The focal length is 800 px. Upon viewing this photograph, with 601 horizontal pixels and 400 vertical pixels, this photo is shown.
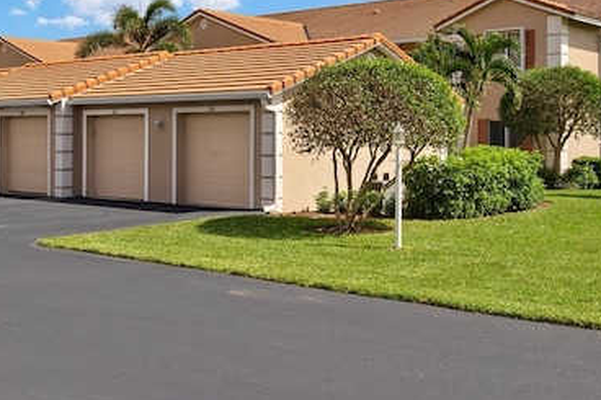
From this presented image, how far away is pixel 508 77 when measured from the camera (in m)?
24.0

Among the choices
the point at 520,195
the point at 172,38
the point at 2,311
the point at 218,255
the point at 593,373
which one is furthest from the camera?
the point at 172,38

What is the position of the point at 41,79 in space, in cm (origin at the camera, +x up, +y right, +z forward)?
(387, -826, 2564)

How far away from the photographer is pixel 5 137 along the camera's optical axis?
80.3 ft

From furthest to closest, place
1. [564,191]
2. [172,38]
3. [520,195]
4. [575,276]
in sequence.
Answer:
[172,38]
[564,191]
[520,195]
[575,276]

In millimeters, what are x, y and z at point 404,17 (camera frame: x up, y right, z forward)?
(8284, 4700, 35788)

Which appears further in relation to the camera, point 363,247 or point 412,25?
point 412,25

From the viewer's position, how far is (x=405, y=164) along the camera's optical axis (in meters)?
17.7

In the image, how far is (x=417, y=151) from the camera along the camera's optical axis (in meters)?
14.7

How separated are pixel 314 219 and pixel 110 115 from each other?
26.0 ft

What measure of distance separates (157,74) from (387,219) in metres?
9.12

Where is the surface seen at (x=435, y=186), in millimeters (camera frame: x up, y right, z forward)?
(271, 2755, 16362)

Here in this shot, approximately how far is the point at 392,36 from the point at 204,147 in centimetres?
1628

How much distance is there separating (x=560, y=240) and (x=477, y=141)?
53.8ft

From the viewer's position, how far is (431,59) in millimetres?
23462

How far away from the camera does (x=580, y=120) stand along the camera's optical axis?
2486cm

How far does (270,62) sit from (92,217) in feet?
19.5

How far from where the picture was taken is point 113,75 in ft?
77.3

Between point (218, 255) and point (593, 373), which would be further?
point (218, 255)

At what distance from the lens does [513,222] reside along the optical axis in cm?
1566

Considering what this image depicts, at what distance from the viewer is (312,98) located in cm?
1420

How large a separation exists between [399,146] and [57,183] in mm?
12558

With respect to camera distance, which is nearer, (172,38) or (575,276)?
(575,276)
